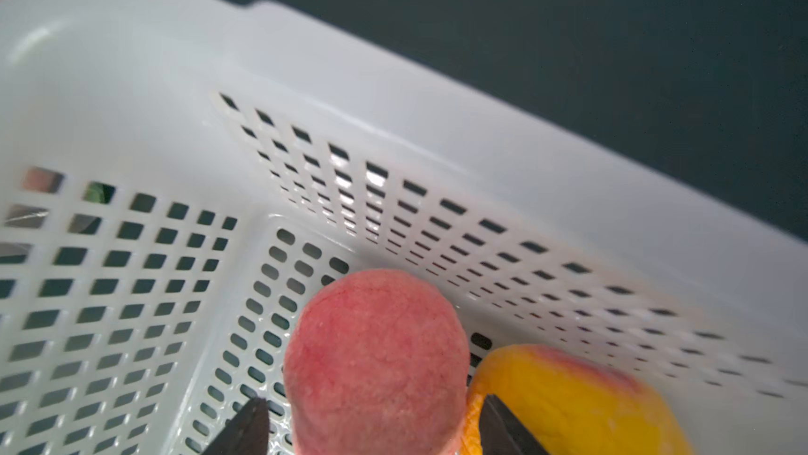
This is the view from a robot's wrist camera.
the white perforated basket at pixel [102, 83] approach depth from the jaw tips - 2.6 cm
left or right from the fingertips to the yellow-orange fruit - right
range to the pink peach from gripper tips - 1.3 cm
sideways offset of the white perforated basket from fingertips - 7.0 cm left
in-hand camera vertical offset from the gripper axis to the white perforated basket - 8.4 cm up
